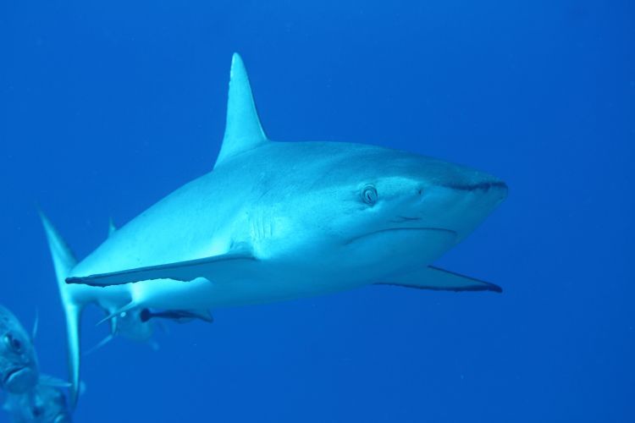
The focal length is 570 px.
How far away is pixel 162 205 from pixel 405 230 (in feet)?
7.48

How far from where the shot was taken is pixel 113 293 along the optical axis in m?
4.33

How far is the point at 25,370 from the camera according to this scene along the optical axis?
15.4 feet

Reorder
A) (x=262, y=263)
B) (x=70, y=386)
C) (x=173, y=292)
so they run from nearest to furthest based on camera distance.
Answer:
1. (x=262, y=263)
2. (x=173, y=292)
3. (x=70, y=386)

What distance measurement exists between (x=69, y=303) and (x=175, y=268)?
2.29m

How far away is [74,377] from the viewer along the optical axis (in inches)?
182

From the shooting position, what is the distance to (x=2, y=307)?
523 cm

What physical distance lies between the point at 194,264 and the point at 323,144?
1080 millimetres

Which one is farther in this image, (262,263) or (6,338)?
(6,338)

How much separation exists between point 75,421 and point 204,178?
17.5m

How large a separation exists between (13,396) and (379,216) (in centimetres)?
466

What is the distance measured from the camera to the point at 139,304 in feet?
13.5

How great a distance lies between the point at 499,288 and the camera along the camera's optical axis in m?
3.80

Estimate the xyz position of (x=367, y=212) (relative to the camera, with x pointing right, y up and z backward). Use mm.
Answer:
(216, -5, -2455)

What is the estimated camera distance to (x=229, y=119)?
15.3 feet

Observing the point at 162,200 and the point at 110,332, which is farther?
the point at 110,332

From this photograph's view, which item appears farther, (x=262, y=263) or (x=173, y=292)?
(x=173, y=292)

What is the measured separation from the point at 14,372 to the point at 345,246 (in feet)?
11.4

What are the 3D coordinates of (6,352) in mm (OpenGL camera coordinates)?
(-2550, -1155, -4684)

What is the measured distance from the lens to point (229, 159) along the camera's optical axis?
172 inches

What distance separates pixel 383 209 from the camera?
7.88 feet

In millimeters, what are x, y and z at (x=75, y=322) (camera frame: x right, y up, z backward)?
(-1993, -918, -4711)

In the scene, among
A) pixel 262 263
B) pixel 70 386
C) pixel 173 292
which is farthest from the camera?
pixel 70 386
